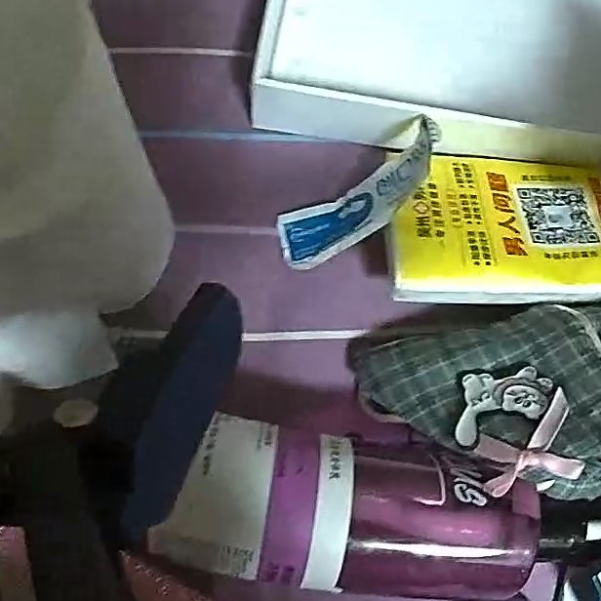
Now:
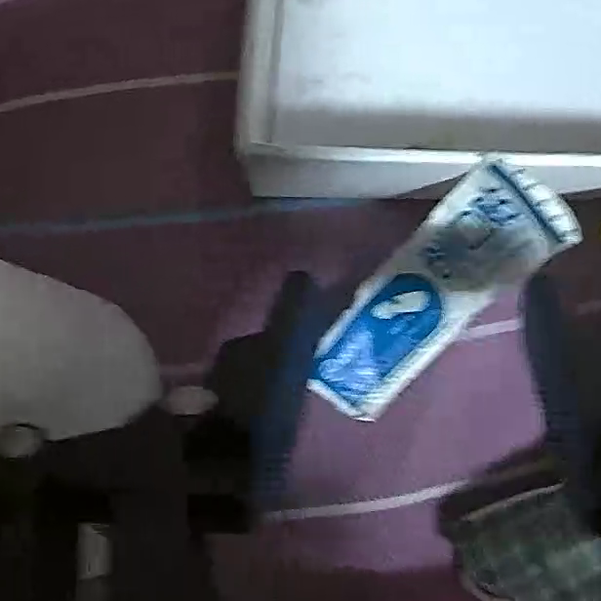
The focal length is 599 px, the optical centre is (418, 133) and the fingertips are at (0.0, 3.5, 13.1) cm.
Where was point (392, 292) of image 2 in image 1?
[349, 201]
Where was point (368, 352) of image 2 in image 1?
[322, 233]
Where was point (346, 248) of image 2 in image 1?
[324, 169]
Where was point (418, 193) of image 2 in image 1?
[380, 142]
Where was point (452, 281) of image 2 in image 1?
[383, 196]
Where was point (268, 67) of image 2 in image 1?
[271, 50]
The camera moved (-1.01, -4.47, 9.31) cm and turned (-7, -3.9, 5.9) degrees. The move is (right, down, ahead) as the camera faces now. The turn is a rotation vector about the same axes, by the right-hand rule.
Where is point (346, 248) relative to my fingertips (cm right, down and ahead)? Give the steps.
In image 1: (324, 169)
Lens distortion: small
Without the rotation = (324, 169) rotated by (7, 3.9, -5.9) degrees = (366, 103)
Parallax in y = 103 - 248 = -145 px
Pixels from centre = 103 - 133 = -30 px
Depth = (focal length * move down - pixels from centre * move ahead) / parallax = (599 * (-4.47) - (-30) * 9.31) / (-145) = (-2677.53 - (-279.3)) / (-145) = -2398.23 / (-145) = 16.5 cm
Right of the camera = (x - centre x) * depth / focal length = (346 - 418) * 16.5 / 599 = -2.0 cm
Down from the camera = (y - centre y) * depth / focal length = (248 - 133) * 16.5 / 599 = 3.2 cm
Offset = (right, down, depth) - fingertips = (-2.0, 3.2, 16.5) - (0.0, 3.5, 13.1) = (-2.0, -0.3, 3.4) cm
Between the fingers? no
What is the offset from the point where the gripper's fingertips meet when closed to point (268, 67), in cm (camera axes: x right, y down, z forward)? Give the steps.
In image 1: (271, 50)
Lens distortion: small
Without the rotation = (271, 50) rotated by (7, 3.9, -5.9) degrees = (299, -11)
Parallax in y = -11 - 67 = -78 px
Pixels from centre = -11 - 133 = -144 px
Depth = (focal length * move down - pixels from centre * move ahead) / parallax = (599 * (-4.47) - (-144) * 9.31) / (-78) = (-2677.53 - (-1340.64)) / (-78) = -1336.89 / (-78) = 17.1 cm
Right of the camera = (x - centre x) * depth / focal length = (268 - 418) * 17.1 / 599 = -4.3 cm
Down from the camera = (y - centre y) * depth / focal length = (67 - 133) * 17.1 / 599 = -1.9 cm
Offset = (right, down, depth) - fingertips = (-4.3, -1.9, 17.1) - (0.0, 3.5, 13.1) = (-4.3, -5.4, 4.0) cm
Between the fingers? no
